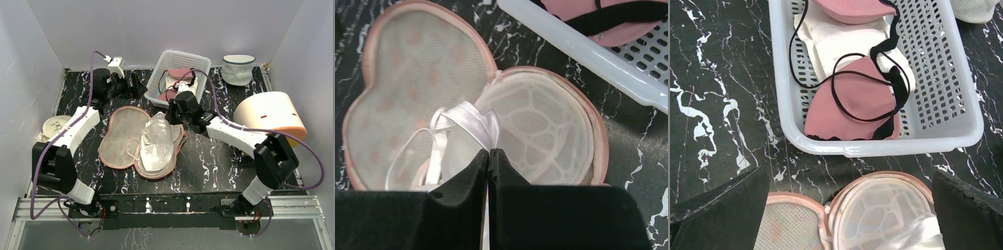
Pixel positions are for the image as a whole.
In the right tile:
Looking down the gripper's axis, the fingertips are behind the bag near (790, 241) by 3.4 cm.
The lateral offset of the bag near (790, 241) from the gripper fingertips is 7.0 cm to the left.
